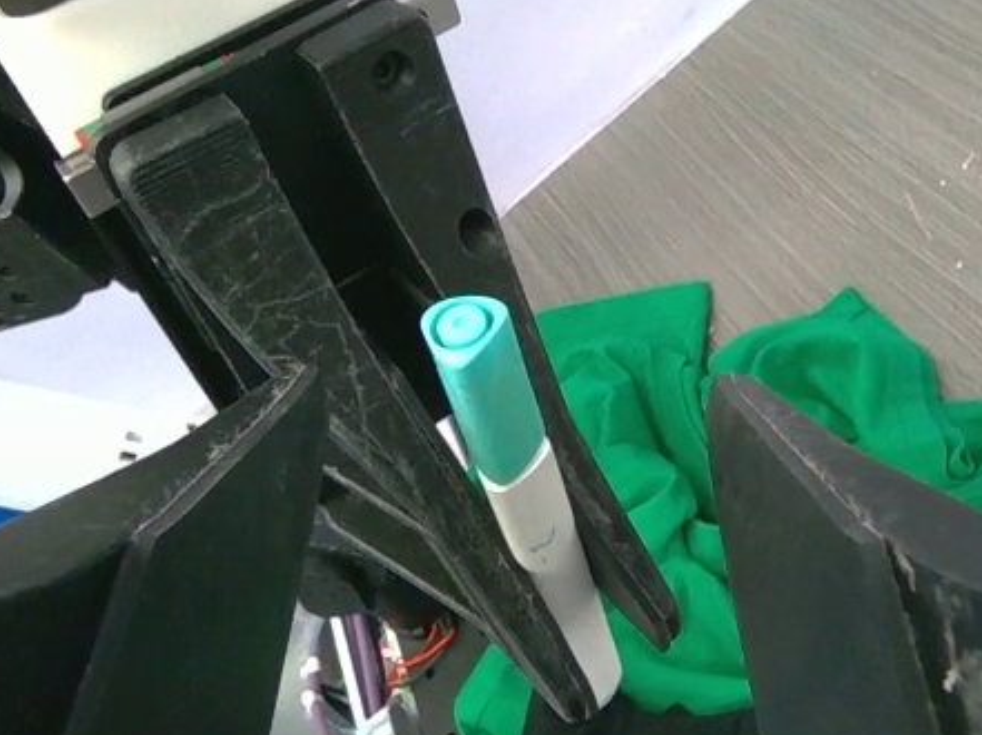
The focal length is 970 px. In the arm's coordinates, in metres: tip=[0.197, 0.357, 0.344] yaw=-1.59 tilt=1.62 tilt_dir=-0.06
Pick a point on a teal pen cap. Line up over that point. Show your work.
Teal pen cap: pixel (473, 344)
Where the gripper would land: (510, 395)
Error right in the image ≈ 0.007 m (measured parallel to the ground, though from here the point appears left of the landing spot)
Error up in the image ≈ -0.008 m (measured parallel to the ground, though from here the point appears above the landing spot)
Image right, in the arm's axes = (cos(yaw), sin(yaw)) = (cos(-1.59), sin(-1.59)) = (-0.019, -1.000)
Image up, in the arm's axes = (-sin(yaw), cos(yaw)) = (1.000, -0.019)
Move = error right × image right + error up × image up = 0.007 × (-0.019, -1.000) + (-0.008) × (1.000, -0.019) = (-0.008, -0.007) m
Goal = tip + move = (0.197, 0.357) + (-0.008, -0.007) = (0.189, 0.350) m
Distance to move = √((-0.008)² + (-0.007)²) = 0.011 m
Lined up before moving (within 0.02 m)? 0.011 < 0.02, so yes
